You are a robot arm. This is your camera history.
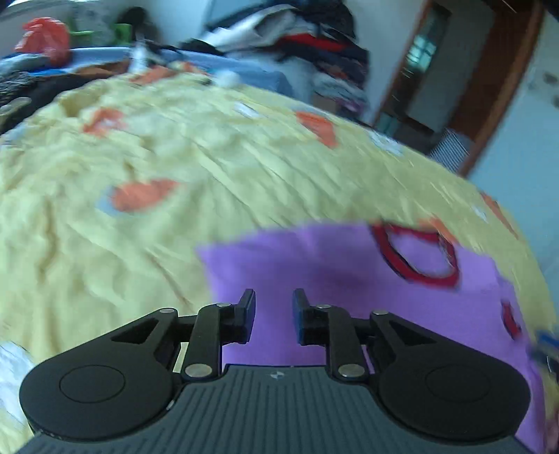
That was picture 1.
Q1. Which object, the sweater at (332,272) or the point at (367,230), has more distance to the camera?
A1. the point at (367,230)

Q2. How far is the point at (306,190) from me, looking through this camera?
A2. 0.337 meters

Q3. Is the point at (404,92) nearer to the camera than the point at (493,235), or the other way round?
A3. the point at (493,235)

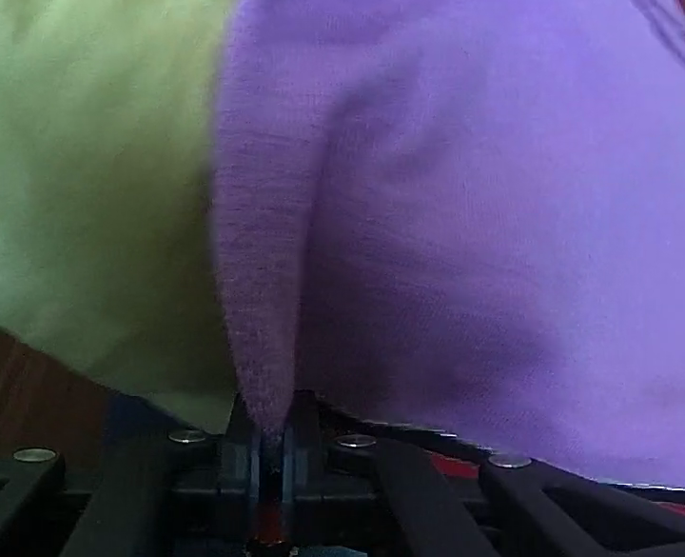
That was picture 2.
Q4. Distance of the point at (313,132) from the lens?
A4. 0.138 meters

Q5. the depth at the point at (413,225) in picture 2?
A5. 0.156 meters

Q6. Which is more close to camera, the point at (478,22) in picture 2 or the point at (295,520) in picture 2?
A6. the point at (295,520) in picture 2

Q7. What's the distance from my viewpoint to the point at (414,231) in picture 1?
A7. 0.340 meters

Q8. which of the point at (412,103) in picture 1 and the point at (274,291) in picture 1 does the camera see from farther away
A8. the point at (412,103) in picture 1

